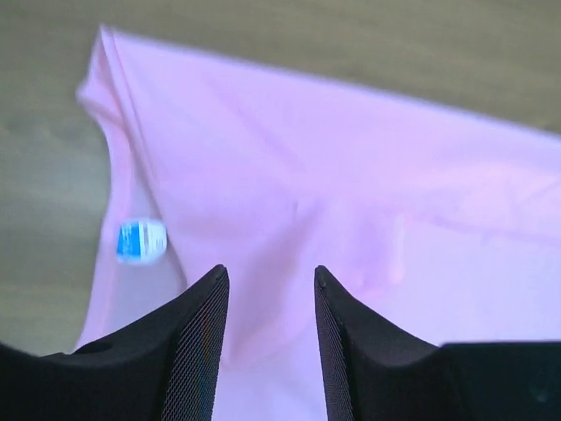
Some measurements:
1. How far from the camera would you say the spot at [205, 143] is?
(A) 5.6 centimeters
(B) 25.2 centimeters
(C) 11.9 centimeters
(B)
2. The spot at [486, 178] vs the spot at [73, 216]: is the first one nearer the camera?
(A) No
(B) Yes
(A)
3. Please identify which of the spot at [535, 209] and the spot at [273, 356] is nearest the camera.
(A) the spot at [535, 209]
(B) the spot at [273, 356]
(B)
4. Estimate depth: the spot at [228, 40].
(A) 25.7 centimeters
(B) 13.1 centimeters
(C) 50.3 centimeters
(A)
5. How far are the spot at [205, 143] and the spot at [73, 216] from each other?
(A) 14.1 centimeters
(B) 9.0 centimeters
(B)
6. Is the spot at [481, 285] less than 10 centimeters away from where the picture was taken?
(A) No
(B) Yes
(A)
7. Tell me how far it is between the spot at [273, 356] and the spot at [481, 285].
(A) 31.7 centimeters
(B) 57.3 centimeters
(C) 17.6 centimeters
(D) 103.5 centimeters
(C)
